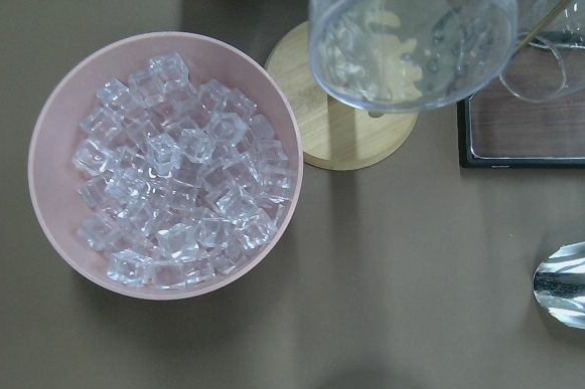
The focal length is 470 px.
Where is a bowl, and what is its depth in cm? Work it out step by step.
Location: (212, 59)
Opposite edges: (28, 165), (302, 165)
Size in pixels = 302 - 28 = 274 px
Actual size ≈ 19.9 cm
Depth = focal length * actual size / size in pixels = 470 * 19.9 / 274 = 34.1 cm
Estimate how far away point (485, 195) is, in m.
0.437
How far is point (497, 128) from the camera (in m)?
0.437
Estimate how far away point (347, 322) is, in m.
0.423
